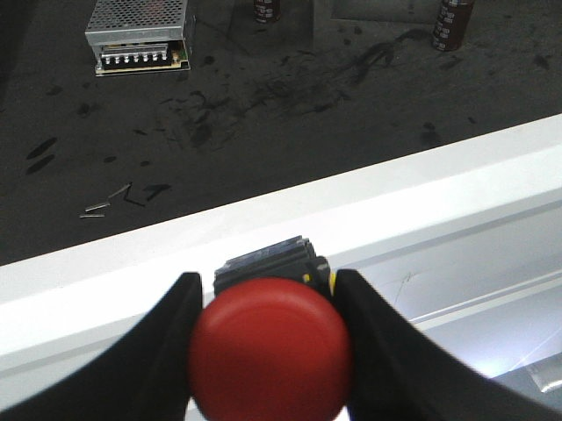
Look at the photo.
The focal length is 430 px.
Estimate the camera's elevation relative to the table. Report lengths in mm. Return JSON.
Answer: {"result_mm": 262}
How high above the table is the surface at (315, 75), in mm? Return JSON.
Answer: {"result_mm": 0}
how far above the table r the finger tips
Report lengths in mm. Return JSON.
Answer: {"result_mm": 150}
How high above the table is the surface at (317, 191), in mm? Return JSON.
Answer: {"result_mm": 24}
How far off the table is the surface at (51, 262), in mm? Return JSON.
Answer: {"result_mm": 29}
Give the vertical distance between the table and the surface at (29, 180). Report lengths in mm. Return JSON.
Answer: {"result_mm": 0}
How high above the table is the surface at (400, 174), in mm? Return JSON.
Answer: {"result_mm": 23}
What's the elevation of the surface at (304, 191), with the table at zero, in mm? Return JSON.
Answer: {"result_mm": 25}
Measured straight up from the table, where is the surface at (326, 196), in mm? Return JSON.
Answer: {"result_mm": 24}
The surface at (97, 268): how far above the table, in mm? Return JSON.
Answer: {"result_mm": 27}
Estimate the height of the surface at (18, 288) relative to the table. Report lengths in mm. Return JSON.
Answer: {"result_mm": 28}
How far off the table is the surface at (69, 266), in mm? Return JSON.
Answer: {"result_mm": 28}
